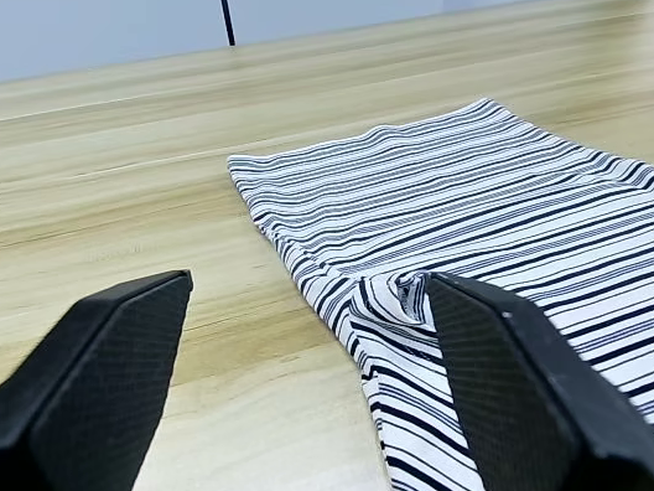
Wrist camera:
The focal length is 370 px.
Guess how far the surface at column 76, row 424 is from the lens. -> Maybe 0.053 metres.
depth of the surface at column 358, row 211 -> I'd say 0.304 metres.
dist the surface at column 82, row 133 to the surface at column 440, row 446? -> Around 0.539 metres.
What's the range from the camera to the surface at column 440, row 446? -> I'd estimate 0.156 metres.
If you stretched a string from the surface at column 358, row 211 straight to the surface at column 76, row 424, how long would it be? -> It's about 0.264 metres.
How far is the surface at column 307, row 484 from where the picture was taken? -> About 0.152 metres.
